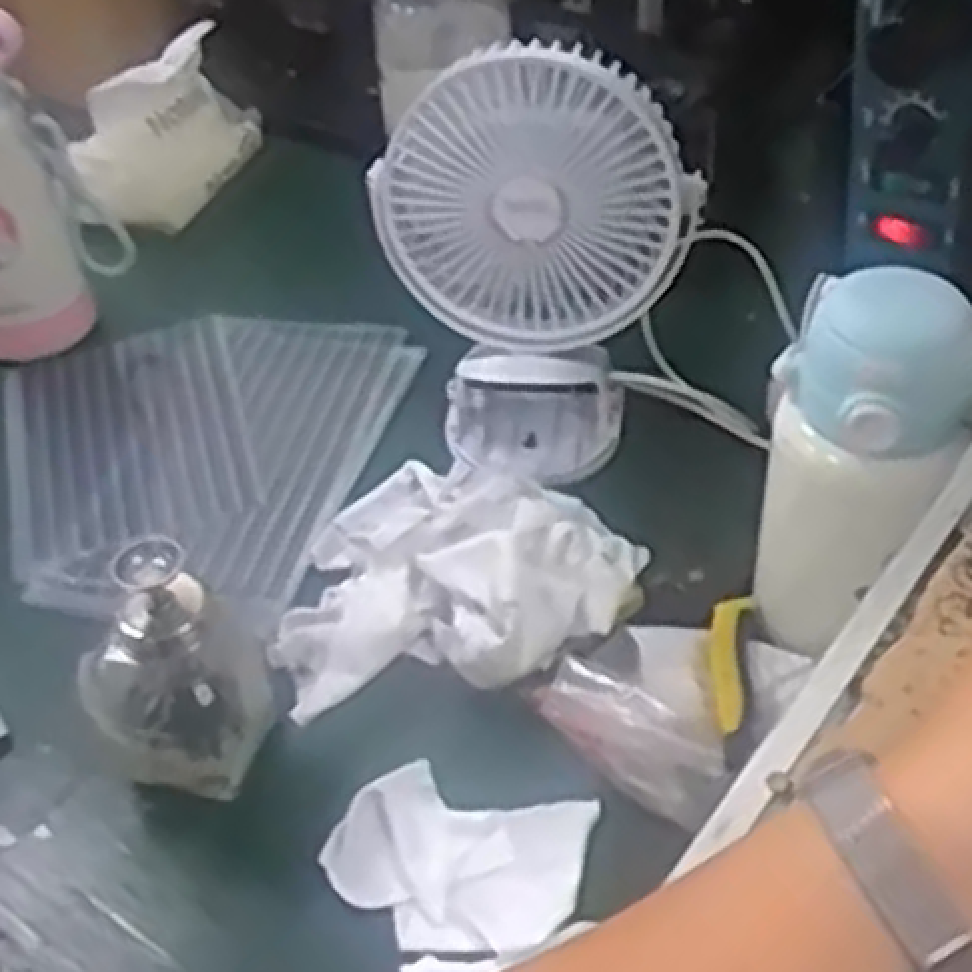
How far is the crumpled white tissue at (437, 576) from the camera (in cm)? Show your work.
Edge pixels: (279, 626), (650, 557)
Physical span ≈ 17.6 cm
Span in pixels = √((650 - 279)² + (626 - 557)²) = 377 px
Focal length ≈ 1400 px
Distance from the camera = focal length × physical span / span in pixels = 1400 × 17.6 / 377 = 65.4 cm
